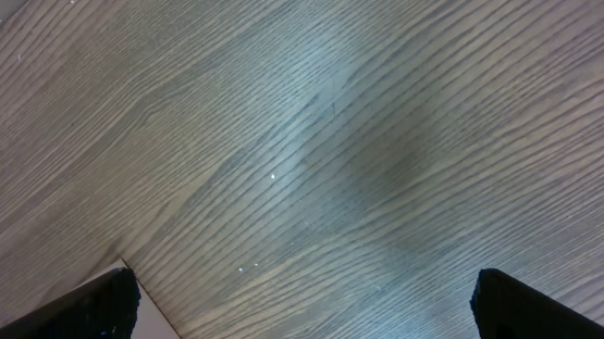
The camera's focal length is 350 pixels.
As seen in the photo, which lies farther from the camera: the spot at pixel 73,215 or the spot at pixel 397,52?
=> spot at pixel 73,215
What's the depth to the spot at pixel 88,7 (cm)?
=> 35.4
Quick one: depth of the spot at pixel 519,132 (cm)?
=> 31.9
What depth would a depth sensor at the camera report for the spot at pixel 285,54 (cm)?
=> 33.6
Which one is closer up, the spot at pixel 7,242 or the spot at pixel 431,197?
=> spot at pixel 431,197
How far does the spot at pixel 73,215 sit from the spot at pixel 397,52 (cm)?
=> 38.5
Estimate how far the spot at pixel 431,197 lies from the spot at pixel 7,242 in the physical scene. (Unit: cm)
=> 47.5
